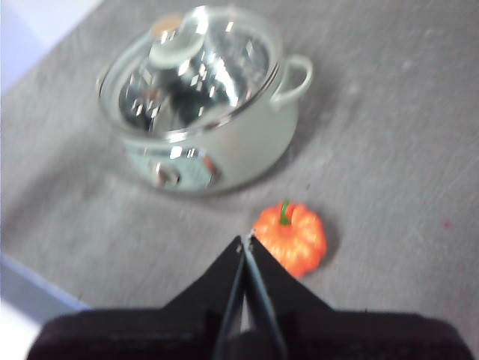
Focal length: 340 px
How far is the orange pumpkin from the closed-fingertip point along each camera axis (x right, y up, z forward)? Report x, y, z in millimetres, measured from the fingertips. (47, -28, 231)
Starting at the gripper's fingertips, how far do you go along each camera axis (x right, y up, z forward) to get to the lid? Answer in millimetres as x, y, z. (-108, 166, 389)
